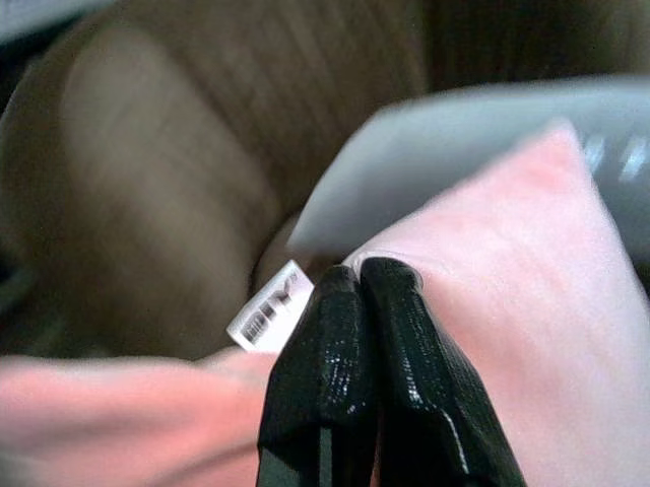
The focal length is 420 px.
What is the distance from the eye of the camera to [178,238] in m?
0.432

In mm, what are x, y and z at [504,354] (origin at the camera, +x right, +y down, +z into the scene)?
(46, 29, 106)

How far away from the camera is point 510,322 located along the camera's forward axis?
11.5 cm

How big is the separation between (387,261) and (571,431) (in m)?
0.070

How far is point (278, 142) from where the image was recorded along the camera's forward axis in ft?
2.045

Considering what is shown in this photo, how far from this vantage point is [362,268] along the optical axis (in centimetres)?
9.1

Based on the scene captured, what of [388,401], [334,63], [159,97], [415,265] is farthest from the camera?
[334,63]

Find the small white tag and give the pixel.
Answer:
[269,319]

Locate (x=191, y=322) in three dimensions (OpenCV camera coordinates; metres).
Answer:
(-0.138, 0.084, 0.426)

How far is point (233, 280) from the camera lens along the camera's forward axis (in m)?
0.496

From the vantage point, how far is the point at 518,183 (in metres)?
0.194

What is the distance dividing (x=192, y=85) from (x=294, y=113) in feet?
0.493

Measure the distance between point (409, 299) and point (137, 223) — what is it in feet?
1.259

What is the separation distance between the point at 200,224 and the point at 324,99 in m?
0.300

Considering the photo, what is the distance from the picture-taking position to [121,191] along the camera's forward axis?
40.5 cm

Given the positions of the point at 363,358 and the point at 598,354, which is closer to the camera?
the point at 363,358

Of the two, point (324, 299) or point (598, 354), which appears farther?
point (598, 354)

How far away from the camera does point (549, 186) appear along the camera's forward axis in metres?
0.195
